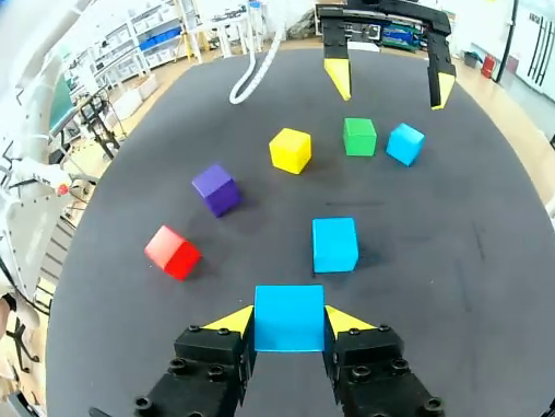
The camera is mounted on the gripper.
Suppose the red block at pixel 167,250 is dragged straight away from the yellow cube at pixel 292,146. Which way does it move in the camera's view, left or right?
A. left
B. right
A
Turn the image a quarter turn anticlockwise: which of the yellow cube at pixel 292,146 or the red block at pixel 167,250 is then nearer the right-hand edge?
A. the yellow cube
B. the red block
B
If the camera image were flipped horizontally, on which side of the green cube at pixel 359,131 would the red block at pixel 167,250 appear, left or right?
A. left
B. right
B
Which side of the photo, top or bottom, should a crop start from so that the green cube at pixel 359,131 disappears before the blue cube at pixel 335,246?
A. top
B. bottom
A
